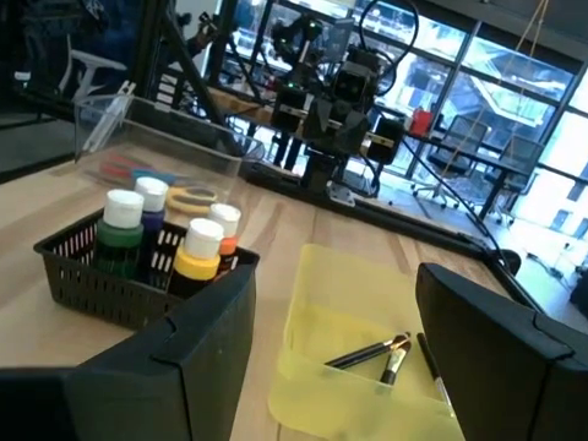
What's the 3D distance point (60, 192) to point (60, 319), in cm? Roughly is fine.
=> Looks like 23 cm.
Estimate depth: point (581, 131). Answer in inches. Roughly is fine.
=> Estimated at 157 in.
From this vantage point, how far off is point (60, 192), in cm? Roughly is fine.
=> Somewhere near 49 cm.
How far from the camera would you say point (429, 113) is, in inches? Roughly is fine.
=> Estimated at 165 in.
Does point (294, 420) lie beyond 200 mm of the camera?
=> Yes.
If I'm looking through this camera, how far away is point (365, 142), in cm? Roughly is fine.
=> It's 57 cm away.
